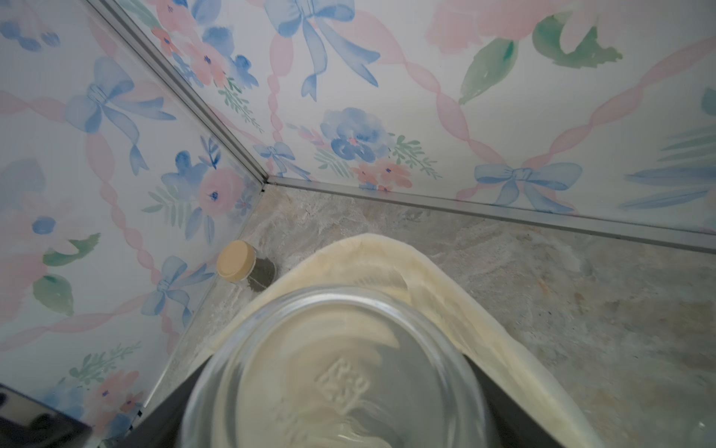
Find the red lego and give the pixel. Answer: Not in frame.
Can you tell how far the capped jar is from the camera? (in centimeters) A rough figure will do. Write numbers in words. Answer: Fifty-two centimetres.
